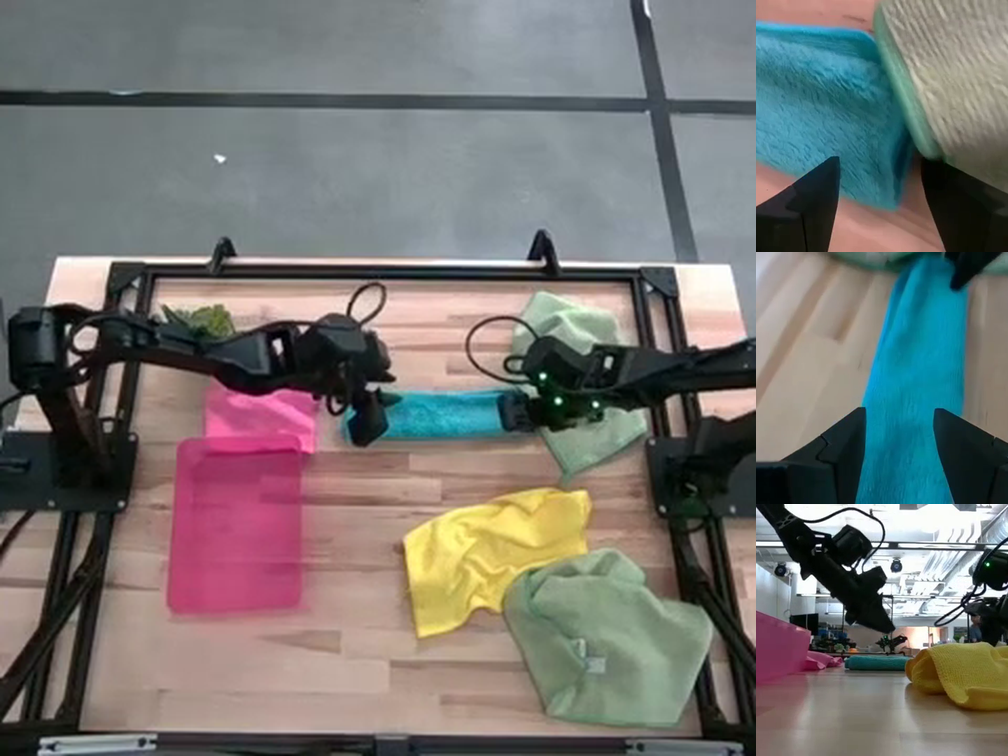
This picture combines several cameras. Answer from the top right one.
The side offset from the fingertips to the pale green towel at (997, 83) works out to 2.5 cm right.
